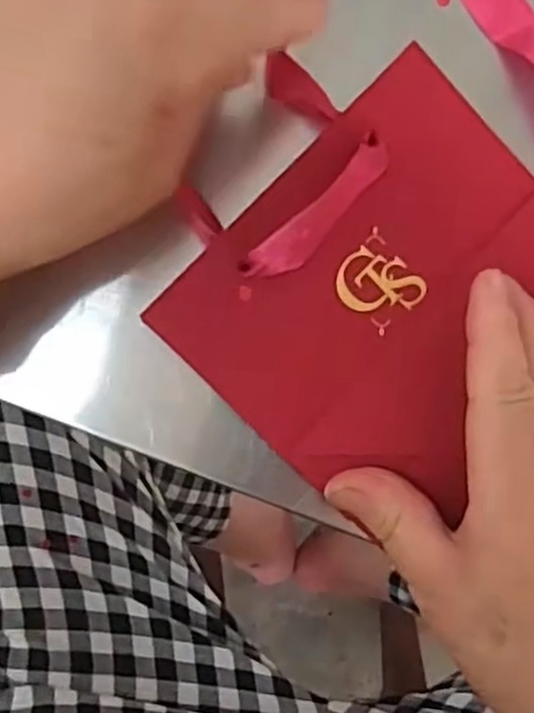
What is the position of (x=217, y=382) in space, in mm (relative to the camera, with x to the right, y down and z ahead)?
(-17, 9, 270)

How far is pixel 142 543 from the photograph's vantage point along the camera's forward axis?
48.3cm

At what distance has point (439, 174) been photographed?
0.913ft

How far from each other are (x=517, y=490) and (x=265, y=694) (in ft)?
0.995

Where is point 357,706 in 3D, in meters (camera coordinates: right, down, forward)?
(0.059, 0.229, 0.470)

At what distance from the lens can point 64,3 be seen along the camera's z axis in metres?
0.193

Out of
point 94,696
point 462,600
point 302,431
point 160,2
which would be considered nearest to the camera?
point 160,2

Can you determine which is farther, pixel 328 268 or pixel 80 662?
pixel 80 662

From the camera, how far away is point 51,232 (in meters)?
0.203

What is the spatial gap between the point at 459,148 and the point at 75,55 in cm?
14.6

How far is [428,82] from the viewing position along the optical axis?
27.7cm

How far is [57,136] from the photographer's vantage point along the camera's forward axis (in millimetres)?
195

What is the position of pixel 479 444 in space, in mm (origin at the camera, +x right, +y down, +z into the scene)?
(67, 28, 232)

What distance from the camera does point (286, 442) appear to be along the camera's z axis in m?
0.269

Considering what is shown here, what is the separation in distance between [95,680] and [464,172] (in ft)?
1.162

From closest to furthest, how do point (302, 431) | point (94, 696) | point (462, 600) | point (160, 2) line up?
point (160, 2) < point (462, 600) < point (302, 431) < point (94, 696)

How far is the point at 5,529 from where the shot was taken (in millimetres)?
461

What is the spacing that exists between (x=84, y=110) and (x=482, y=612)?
186mm

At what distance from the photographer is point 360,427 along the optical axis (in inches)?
10.64

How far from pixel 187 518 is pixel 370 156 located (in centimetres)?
44.5

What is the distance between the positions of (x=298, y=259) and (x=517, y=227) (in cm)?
8.4

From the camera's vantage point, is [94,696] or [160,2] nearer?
[160,2]

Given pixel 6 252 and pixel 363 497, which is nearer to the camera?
pixel 6 252
